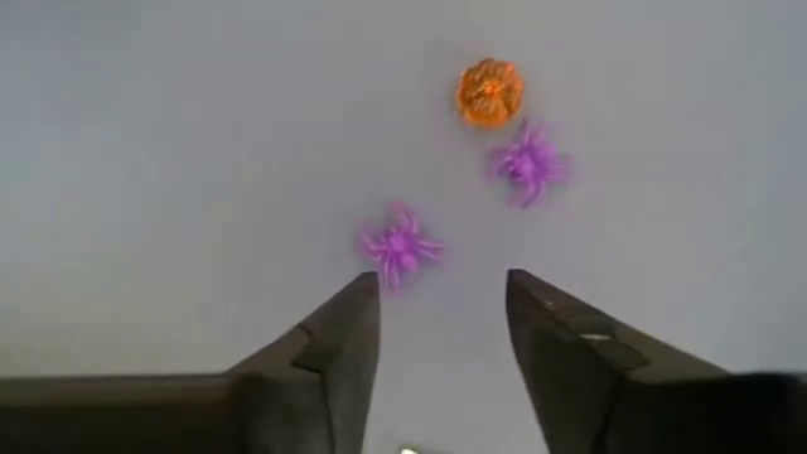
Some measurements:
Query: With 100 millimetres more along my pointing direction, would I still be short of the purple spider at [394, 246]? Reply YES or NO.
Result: NO
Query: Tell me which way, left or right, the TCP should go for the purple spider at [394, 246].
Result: left
